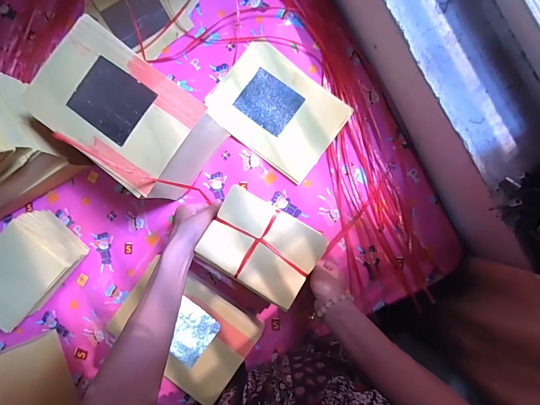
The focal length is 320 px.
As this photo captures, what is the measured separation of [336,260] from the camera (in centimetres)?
57.2

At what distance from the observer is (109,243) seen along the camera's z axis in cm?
60.3

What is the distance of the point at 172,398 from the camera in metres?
0.58

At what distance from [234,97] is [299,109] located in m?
0.12

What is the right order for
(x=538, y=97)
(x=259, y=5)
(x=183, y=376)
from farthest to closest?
(x=259, y=5), (x=183, y=376), (x=538, y=97)

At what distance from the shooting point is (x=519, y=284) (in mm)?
409

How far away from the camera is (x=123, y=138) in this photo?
439 mm

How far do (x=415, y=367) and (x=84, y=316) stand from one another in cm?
56.8

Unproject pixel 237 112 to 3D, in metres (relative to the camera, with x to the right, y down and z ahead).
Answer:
(-0.060, -0.167, 0.590)

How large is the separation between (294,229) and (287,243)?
24mm

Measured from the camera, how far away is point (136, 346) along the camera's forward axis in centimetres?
34.8

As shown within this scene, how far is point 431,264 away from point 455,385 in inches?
14.80

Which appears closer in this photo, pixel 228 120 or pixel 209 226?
pixel 209 226

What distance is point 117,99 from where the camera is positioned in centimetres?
43.9

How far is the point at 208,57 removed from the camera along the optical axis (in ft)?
1.97

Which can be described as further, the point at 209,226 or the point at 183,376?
the point at 183,376

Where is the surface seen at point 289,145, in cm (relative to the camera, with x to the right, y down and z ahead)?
(3.7, -10.5, 58.5)

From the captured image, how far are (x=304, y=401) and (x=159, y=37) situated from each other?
2.128 ft

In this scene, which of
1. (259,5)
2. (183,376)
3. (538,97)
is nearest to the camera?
(538,97)

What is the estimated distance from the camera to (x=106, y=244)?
0.60m

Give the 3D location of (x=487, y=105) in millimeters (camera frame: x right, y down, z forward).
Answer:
(300, -134, 436)

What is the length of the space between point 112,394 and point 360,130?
516mm
